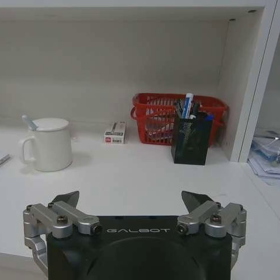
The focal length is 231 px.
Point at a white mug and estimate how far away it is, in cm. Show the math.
Location: (48, 144)
Opposite edges: (46, 172), (47, 118)
Span in the image = sqrt((47 - 46)^2 + (172 - 118)^2) = 54 px
True span ≈ 11.6 cm
Distance = focal length * true span / span in the image = 231 * 11.6 / 54 = 49.6 cm
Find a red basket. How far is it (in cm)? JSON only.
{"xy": [159, 113], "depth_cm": 59.0}
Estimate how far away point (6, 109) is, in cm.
86.1
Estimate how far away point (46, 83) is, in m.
0.801
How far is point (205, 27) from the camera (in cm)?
66.4
